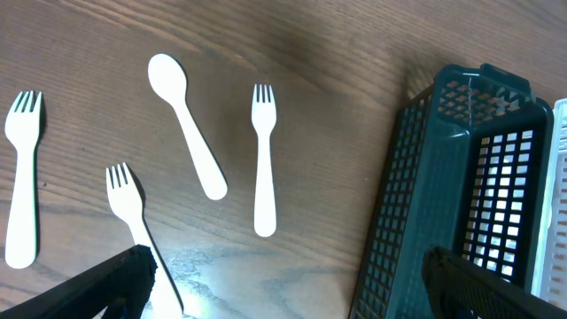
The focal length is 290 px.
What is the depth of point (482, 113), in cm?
30.7
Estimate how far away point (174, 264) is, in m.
0.28
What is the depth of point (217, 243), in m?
0.29
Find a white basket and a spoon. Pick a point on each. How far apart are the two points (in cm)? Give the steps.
White basket: pixel (550, 274), depth ≈ 33.7 cm
Spoon: pixel (166, 74), depth ≈ 29.3 cm
Difference in the image plane ≈ 48.9 cm
Depth difference = 33.7 - 29.3 = 4.4 cm
Distance = √(difference in the image plane² + depth difference²) = √(48.9² + 4.4²) = 49.1 cm
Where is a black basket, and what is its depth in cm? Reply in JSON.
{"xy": [459, 200], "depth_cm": 33.7}
